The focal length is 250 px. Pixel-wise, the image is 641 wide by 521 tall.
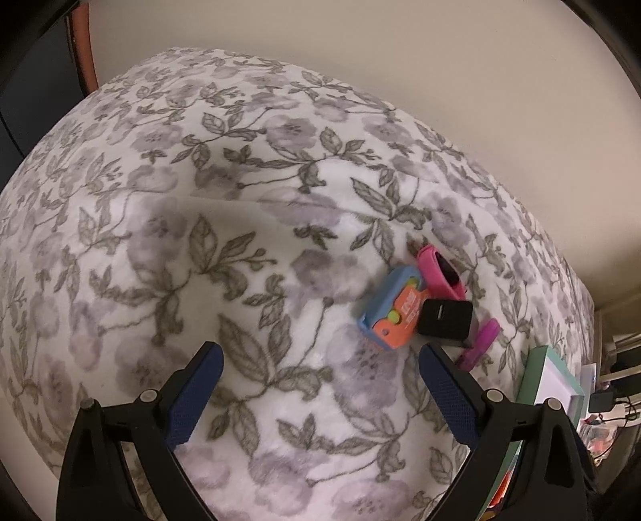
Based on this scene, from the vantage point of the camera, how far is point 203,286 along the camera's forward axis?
0.176m

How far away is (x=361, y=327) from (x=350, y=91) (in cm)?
36.3

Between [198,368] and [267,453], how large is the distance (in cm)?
11.1

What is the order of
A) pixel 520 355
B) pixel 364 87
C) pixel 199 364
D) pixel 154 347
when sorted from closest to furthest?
pixel 199 364, pixel 154 347, pixel 520 355, pixel 364 87

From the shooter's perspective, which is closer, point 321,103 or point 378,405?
point 378,405

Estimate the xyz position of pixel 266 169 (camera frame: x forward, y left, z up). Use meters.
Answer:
(0.225, 0.052, 0.105)

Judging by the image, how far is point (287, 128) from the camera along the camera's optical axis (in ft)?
0.827

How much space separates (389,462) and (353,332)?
0.393ft

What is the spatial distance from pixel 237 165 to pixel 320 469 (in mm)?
282

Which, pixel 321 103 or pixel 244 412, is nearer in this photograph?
pixel 244 412

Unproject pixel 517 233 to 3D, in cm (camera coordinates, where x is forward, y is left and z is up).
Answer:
(28.4, -30.3, 6.4)

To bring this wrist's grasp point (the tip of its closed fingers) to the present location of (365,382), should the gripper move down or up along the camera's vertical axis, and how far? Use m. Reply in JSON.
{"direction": "down", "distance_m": 0.049}

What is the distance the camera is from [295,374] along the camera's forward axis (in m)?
0.169

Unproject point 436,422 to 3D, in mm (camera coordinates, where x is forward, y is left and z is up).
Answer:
(174, -105, -131)

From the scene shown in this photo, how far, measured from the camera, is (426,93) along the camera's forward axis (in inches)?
11.24

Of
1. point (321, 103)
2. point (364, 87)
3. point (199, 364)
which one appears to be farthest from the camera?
point (364, 87)

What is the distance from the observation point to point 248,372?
162 mm

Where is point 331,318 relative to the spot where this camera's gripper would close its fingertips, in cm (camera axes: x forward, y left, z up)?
(5.8, -0.9, 0.2)

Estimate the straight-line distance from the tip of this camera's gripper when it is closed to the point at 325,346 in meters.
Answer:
0.053

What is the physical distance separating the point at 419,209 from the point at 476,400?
0.217 m

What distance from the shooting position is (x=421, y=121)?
32.6 cm

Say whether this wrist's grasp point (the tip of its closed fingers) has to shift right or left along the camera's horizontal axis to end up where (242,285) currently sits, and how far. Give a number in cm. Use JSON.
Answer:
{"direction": "left", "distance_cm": 5.9}

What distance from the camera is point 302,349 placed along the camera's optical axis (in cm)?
17.6

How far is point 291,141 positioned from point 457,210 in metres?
0.208

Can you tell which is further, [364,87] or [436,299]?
[364,87]

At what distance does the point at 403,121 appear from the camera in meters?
0.307

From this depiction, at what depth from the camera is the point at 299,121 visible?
262 millimetres
